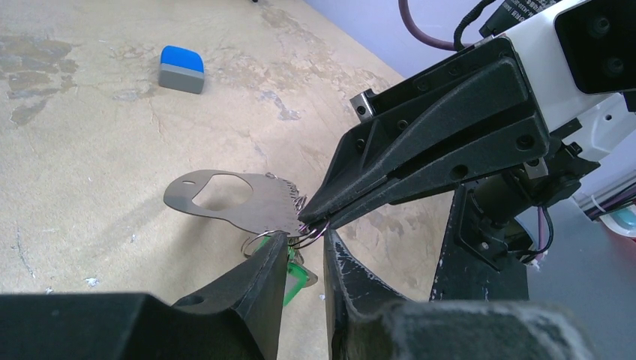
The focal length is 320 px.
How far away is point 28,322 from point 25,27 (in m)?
0.40

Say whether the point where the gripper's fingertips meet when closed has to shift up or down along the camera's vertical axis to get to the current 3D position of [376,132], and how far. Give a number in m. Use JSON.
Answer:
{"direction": "up", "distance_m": 0.054}

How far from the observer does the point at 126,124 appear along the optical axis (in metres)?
0.28

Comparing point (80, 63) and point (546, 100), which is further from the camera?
point (80, 63)

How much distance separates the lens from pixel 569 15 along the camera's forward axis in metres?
0.14

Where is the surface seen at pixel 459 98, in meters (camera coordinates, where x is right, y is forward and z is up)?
(0.064, 0.151, 0.040)

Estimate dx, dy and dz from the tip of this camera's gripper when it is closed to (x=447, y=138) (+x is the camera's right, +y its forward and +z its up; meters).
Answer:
(0.071, 0.015, 0.048)

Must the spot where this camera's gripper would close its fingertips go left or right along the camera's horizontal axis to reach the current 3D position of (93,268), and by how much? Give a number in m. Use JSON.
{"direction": "left", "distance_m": 0.140}

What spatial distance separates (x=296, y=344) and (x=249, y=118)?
9.42 inches

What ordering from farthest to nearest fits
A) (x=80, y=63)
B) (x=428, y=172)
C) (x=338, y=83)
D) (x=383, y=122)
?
(x=338, y=83) → (x=80, y=63) → (x=383, y=122) → (x=428, y=172)

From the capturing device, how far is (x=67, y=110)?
0.869ft

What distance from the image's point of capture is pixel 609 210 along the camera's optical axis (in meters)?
0.62

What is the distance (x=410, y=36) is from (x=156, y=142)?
55.0 centimetres

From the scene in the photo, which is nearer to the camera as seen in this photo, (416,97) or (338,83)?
(416,97)

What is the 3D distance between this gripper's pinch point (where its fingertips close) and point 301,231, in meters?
0.01

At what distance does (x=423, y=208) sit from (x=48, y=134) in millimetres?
386

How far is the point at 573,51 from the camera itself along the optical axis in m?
0.15

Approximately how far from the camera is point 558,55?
154 mm

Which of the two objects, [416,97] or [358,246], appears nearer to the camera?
[416,97]

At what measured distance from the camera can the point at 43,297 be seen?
33mm

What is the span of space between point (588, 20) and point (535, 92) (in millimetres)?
35

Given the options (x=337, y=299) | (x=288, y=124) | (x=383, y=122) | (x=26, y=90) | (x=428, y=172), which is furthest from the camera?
(x=288, y=124)

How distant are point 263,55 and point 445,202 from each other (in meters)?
0.33

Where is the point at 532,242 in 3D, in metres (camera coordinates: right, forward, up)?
(0.293, 0.445, -0.083)

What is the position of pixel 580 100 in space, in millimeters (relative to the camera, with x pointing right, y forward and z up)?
(128, 159, 41)

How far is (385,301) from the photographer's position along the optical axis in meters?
0.07

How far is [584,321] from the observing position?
1.350ft
